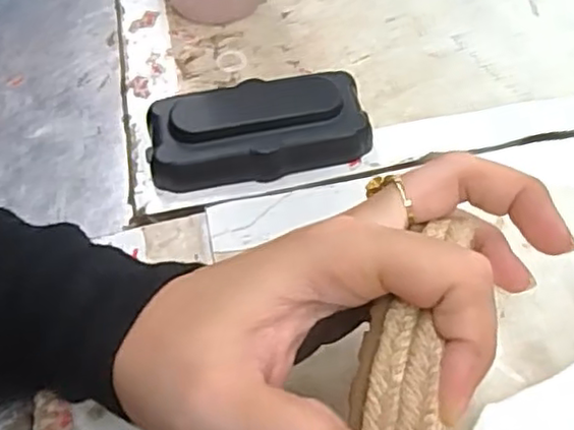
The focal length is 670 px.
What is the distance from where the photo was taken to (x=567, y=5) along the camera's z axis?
0.39 m

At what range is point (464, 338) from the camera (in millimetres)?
175

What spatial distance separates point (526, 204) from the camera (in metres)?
0.21

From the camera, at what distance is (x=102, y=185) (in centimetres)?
34.9

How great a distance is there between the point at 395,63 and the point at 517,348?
173 mm

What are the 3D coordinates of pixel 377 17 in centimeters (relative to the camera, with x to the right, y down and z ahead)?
(5.6, -12.1, 39.2)

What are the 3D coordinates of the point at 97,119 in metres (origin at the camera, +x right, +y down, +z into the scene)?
(-0.104, -0.054, 0.374)

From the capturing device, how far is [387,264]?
182 millimetres

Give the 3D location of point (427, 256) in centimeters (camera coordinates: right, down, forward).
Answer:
(3.8, 1.1, 17.9)

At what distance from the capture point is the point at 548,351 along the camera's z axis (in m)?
0.28

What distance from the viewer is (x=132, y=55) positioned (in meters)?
0.38

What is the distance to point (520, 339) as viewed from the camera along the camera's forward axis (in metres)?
0.28

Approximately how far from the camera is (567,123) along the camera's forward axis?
34.1cm
